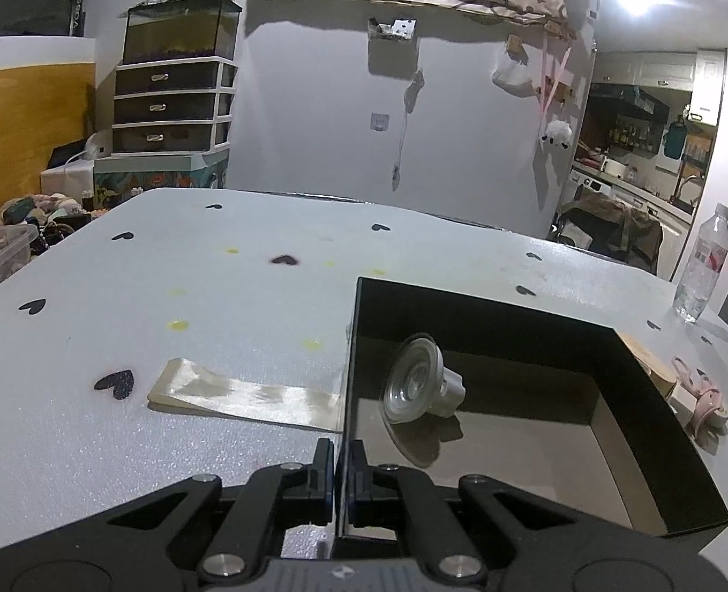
Query: Tell me the distance between the camera and pixel (352, 209). Report lengths in centimeters. Answer in JSON.
Result: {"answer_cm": 64.2}
Query: does pixel (108, 437) sit closer to the lens than pixel (441, 434) does
Answer in JSON.
Result: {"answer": true}
Query: Which one is closer to the lens, pixel (103, 252) or pixel (79, 169), in this image? Answer in JSON.
Result: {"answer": "pixel (103, 252)"}
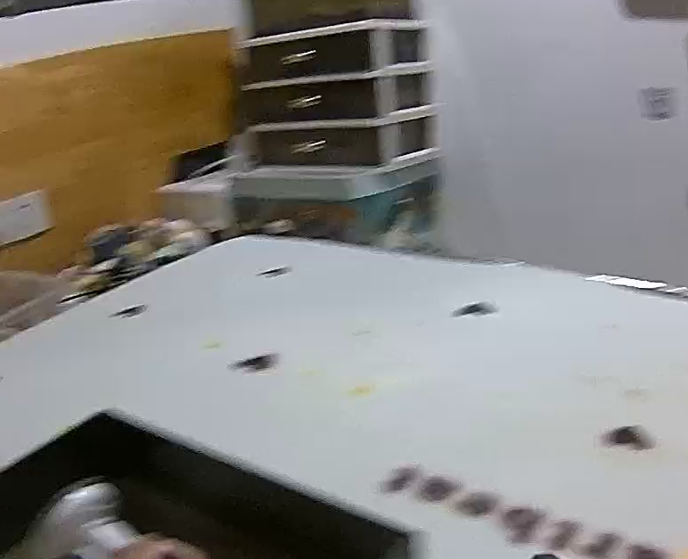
Query: Tell me the distance between the camera and pixel (173, 278). Report lengths in centimeters. Answer in JSON.
Result: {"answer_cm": 76.0}
Query: does pixel (19, 241) sit closer to the lens than pixel (122, 364) does
Answer in JSON.
Result: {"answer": false}
Query: Which one is closer to the lens, pixel (188, 488) or pixel (428, 133), in this image? Answer in JSON.
Result: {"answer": "pixel (188, 488)"}
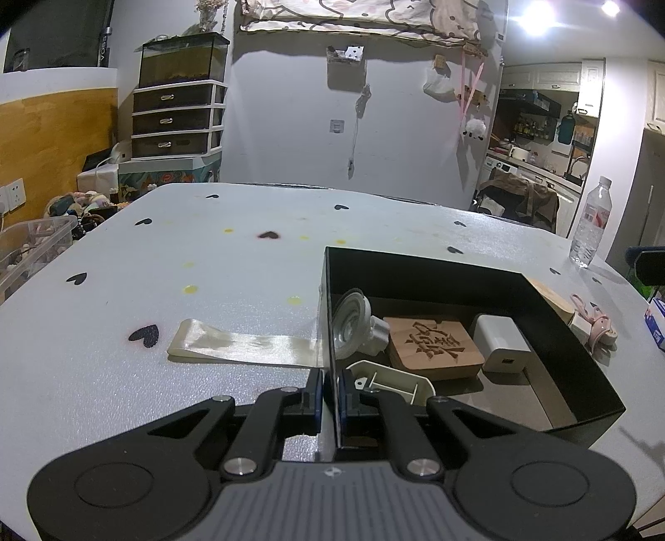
Query: Tell me the distance between the camera and pixel (549, 205). Report lengths in centimeters. Answer in JSON.
Result: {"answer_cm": 113.8}
Query: does pixel (404, 318) sit closer to the lens than pixel (252, 104) does
Answer in JSON.
Result: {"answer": true}
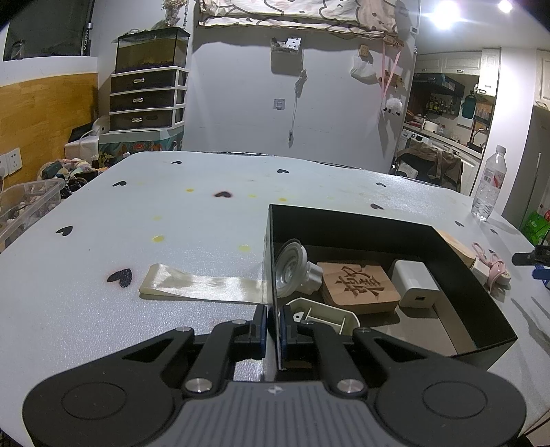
Query: Tell me the distance between the camera and pixel (59, 314). Report lengths in centimeters. Answer in JSON.
Result: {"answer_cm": 17.0}
Query: does pixel (184, 289) sit closer to the lens than pixel (123, 249) does
Answer in JSON.
Result: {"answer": true}
